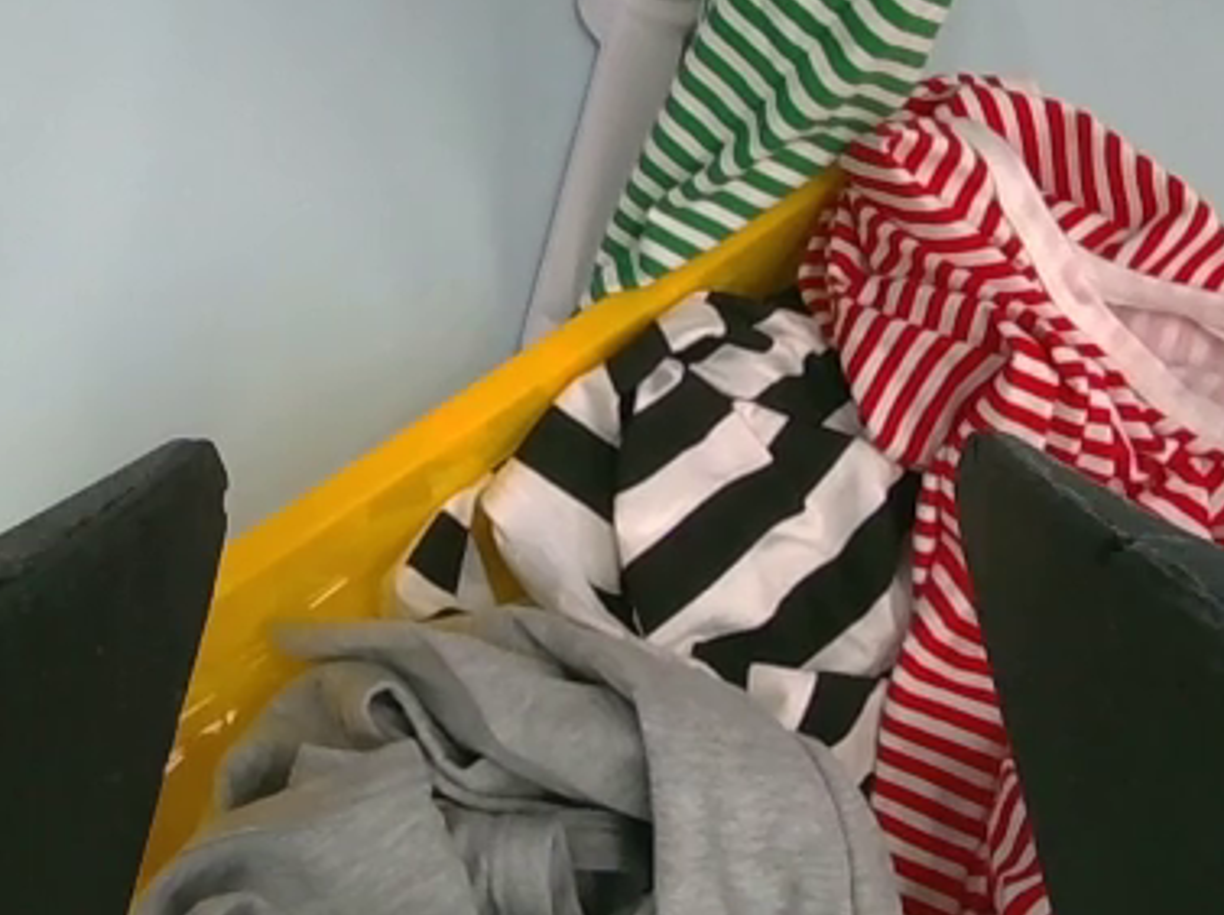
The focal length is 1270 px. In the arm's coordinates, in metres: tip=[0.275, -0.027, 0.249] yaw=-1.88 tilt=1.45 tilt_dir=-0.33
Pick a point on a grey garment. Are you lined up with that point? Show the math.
Grey garment: pixel (527, 874)
Going straight down, the gripper lands at: (455, 815)
Offset right in the picture ≈ 0.019 m
Offset up in the picture ≈ -0.014 m
Picture right, in the arm's axes = (cos(yaw), sin(yaw)) = (cos(-1.88), sin(-1.88)) = (-0.304, -0.953)
Picture up, in the arm's axes = (-sin(yaw), cos(yaw)) = (0.953, -0.304)
Move = offset right × picture right + offset up × picture up = 0.019 × (-0.304, -0.953) + (-0.014) × (0.953, -0.304) = (-0.019, -0.014) m
New position = tip + move = (0.275, -0.027) + (-0.019, -0.014) = (0.256, -0.041) m
Length of the move = √((-0.019)² + (-0.014)²) = 0.024 m
Lined up (within 0.02 m)? 0.024 ≥ 0.02, so no
